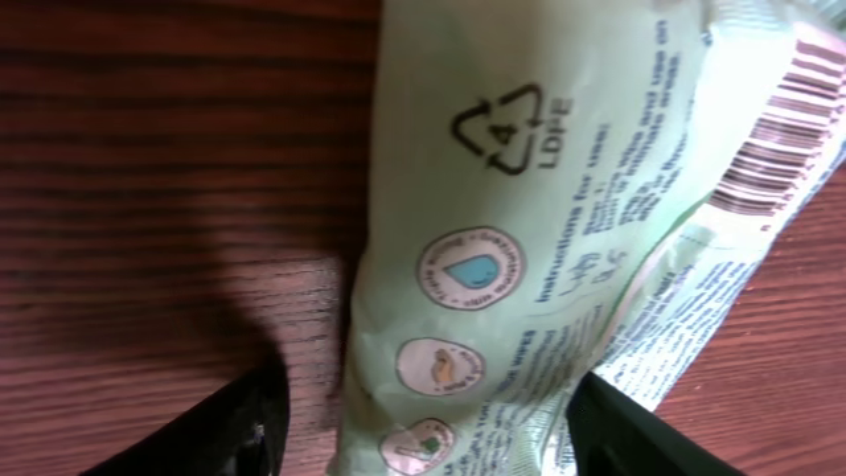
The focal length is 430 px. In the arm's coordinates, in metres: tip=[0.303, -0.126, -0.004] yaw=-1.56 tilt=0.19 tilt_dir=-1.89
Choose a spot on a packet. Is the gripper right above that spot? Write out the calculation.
Packet: pixel (559, 139)
Going straight down, the gripper lands at: (420, 390)
Offset right in the picture ≈ 0.017 m
Offset up in the picture ≈ 0.060 m
Picture right, in the arm's axes = (cos(yaw), sin(yaw)) = (cos(-1.56), sin(-1.56)) = (0.011, -1.000)
Picture up, in the arm's axes = (-sin(yaw), cos(yaw)) = (1.000, 0.011)
Move = offset right · picture right + offset up · picture up = 0.017 · (0.011, -1.000) + 0.060 · (1.000, 0.011) = (0.060, -0.016) m
Goal = tip + move = (0.303, -0.126) + (0.060, -0.016) = (0.363, -0.142) m
Distance to move = √(0.060² + (-0.016)²) = 0.062 m
Lined up (within 0.02 m)? 0.062 ≥ 0.02, so no
